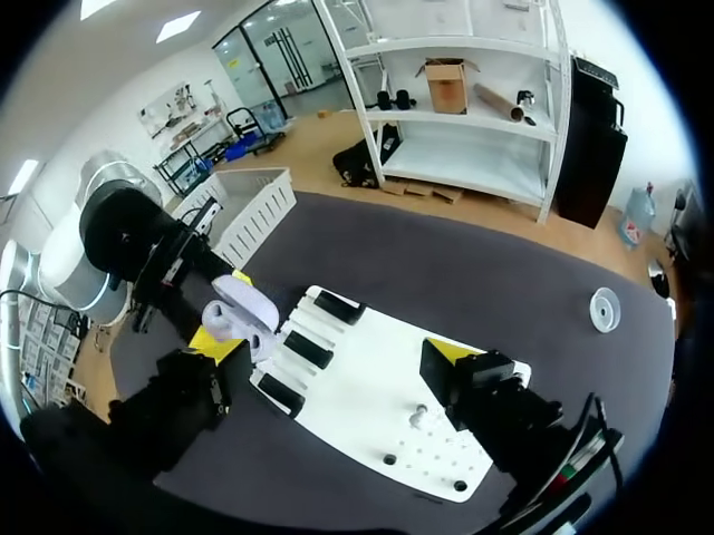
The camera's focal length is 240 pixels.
[request] The white slatted box at (251, 206) or the small grey earbud at (420, 415): which one is nearer the camera?
[reply] The small grey earbud.
[request] between the pale grey earbud case at (244, 312) and the white board at (368, 412) which is further from camera
[reply] The white board.
[request] Along the viewing direction, how far away is the point at (223, 269)?
[reply] About 148 millimetres.
[request] Looking at this photo, is the point at (183, 120) or the point at (175, 285) farther from where the picture was taken?
[reply] The point at (183, 120).
[request] Is it the case that the point at (470, 283) lies farther from the camera than the point at (296, 258)? True or false?
[reply] False.
[request] Measure how far the pale grey earbud case at (244, 312) and the white board at (368, 412) are from each other.
[reply] About 167 millimetres.
[request] Q: distance between the small grey earbud at (420, 415) and the point at (175, 285)?
[reply] About 232 millimetres.
